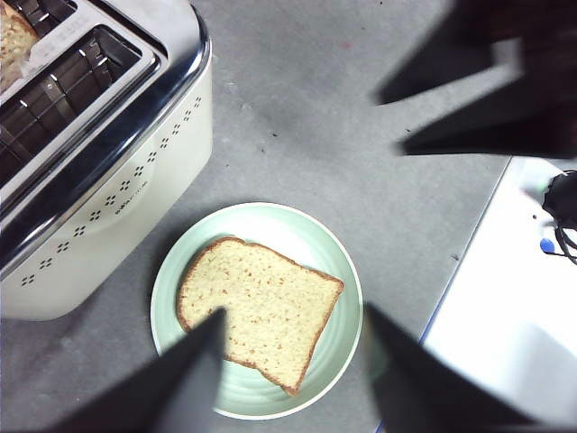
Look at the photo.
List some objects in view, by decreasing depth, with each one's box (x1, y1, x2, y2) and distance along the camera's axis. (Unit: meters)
bread slice: [177, 237, 344, 395], 0.388 m
light green plate: [151, 203, 362, 419], 0.371 m
bread slice: [0, 0, 39, 92], 0.255 m
white toaster: [0, 0, 212, 320], 0.247 m

